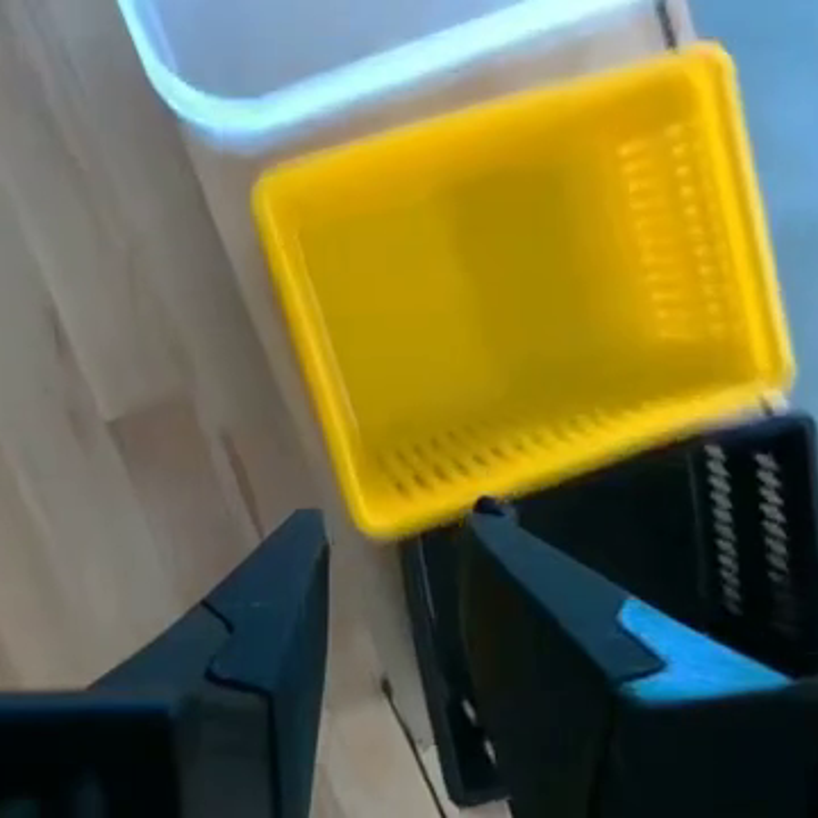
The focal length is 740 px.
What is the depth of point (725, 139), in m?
0.24
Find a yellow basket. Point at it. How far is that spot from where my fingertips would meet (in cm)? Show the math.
Where the fingertips would meet: at (398, 537), depth ≈ 10.9 cm
Yellow basket: at (519, 246), depth ≈ 31.1 cm
Forward = object depth - fingertip depth = 31.1 - 10.9 = 20.2 cm
Right of the fingertips ≈ 7.1 cm
Down from the fingertips ≈ -8.9 cm
Straight-line distance = √(forward² + right² + down²) = √(20.2² + 7.1² + (-8.9)²) = 23.2 cm
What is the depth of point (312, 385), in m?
0.22
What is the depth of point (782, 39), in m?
1.29
